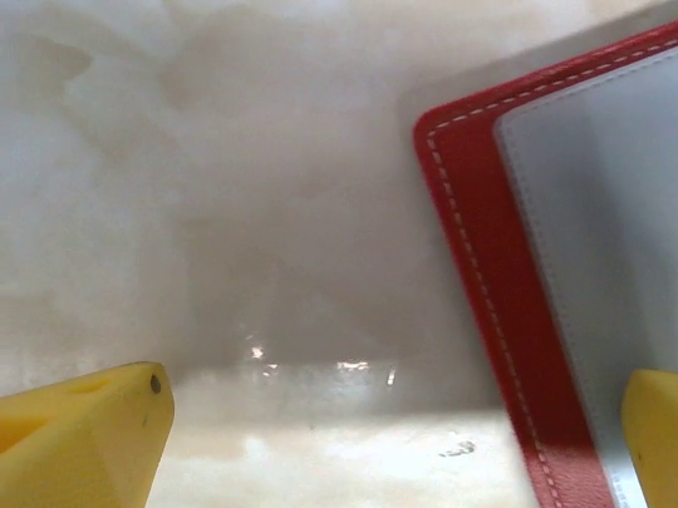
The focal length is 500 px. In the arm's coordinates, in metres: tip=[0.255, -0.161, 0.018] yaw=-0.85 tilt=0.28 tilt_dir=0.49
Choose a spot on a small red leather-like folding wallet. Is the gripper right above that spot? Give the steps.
Small red leather-like folding wallet: pixel (618, 188)
Spot straight below the gripper: (395, 369)
Error right in the image ~ 0.041 m
Error up in the image ~ 0.039 m
Image right, in the arm's axes = (cos(yaw), sin(yaw)) = (cos(-0.85), sin(-0.85)) = (0.660, -0.751)
Image up, in the arm's axes = (-sin(yaw), cos(yaw)) = (0.751, 0.660)
Move = error right * image right + error up * image up = 0.041 * (0.660, -0.751) + 0.039 * (0.751, 0.660) = (0.056, -0.005) m
New position = tip + move = (0.255, -0.161) + (0.056, -0.005) = (0.311, -0.166) m
Length of the move = sqrt(0.056**2 + (-0.005)**2) = 0.056 m
Lined up (within 0.02 m)? 0.056 >= 0.02, so no
